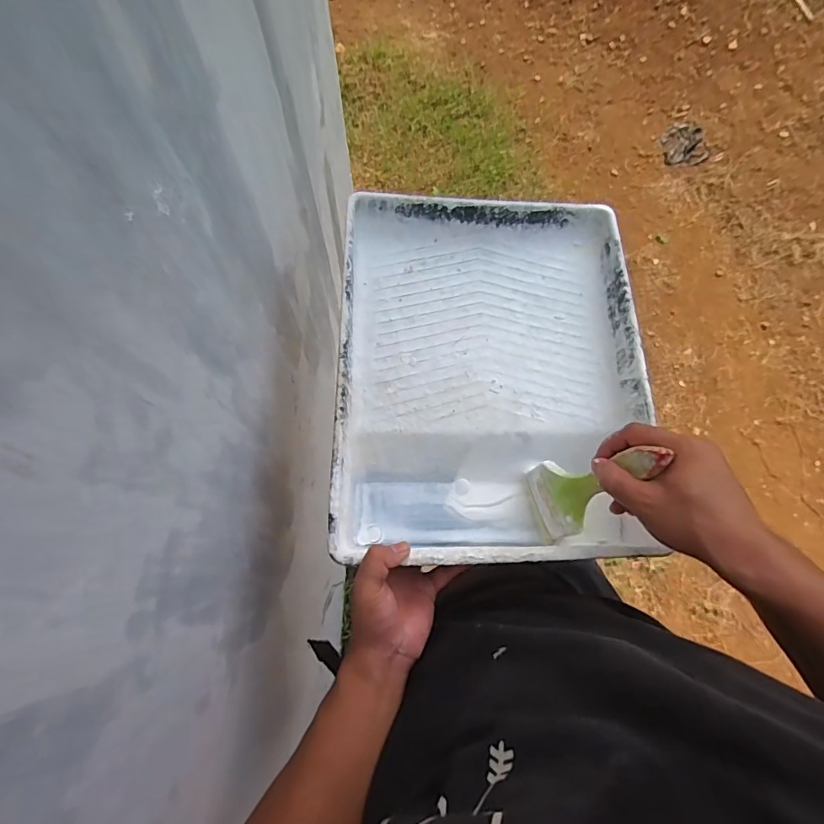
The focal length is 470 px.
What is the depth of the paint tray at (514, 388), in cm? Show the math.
Edge pixels: (498, 200), (498, 562)
Physical size: about 35.4 cm
Size in the image = 562 - 200 = 362 px
Distance from the camera = focal length * physical size / size in the image = 470 * 35.4 / 362 = 46.0 cm
